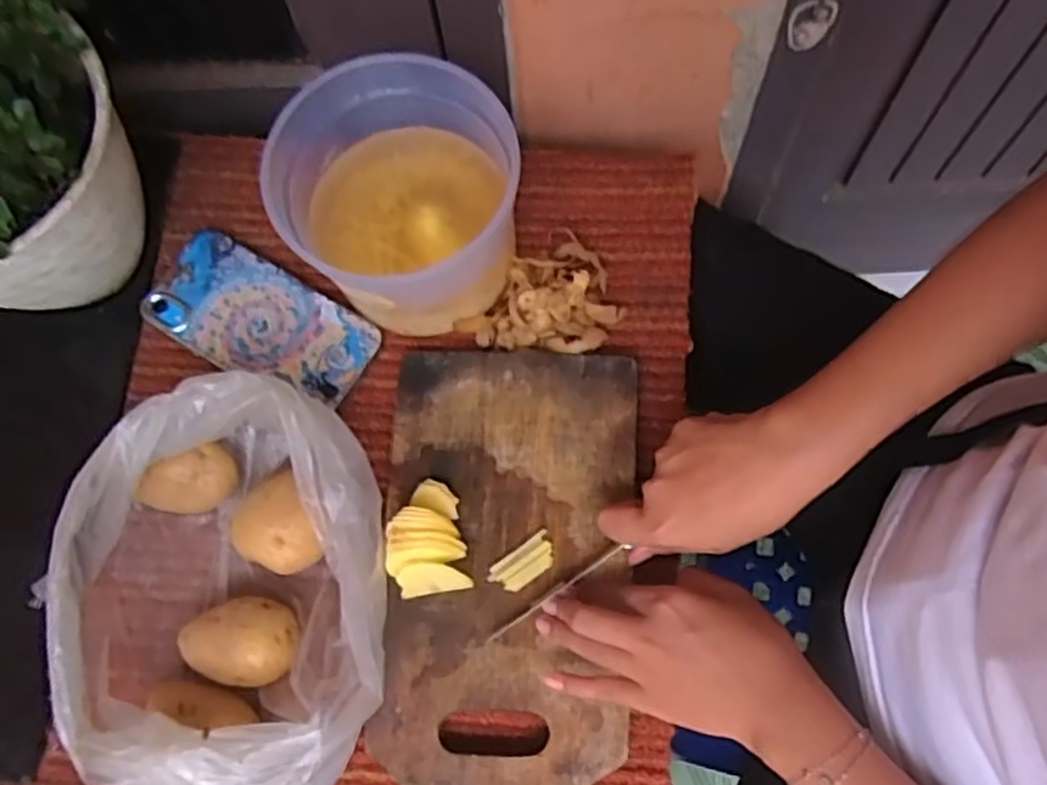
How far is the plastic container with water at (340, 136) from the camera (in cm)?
47.6
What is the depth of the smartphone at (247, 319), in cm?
51.6
